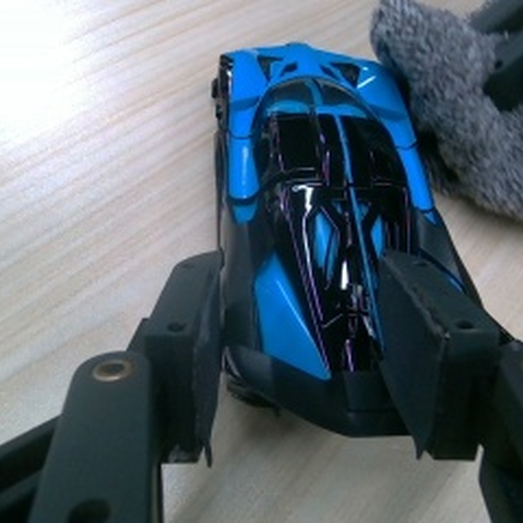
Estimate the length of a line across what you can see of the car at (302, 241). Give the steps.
True size ≈ 5.6 cm
Endpoints: (220, 246), (448, 233)
Size in the image = √((448 − 220)² + (246 − 233)²) = 228 px
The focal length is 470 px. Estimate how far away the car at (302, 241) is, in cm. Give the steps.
Depth = focal length × true size ÷ size in the image = 470 × 5.6 ÷ 228 = 11.5 cm
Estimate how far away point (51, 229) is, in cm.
14.8
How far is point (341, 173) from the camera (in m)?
0.111
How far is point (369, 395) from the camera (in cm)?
9.0
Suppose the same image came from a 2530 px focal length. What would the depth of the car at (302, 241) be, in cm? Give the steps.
Depth = focal length × true size ÷ size in the image = 2530 × 5.6 ÷ 228 = 62.1 cm
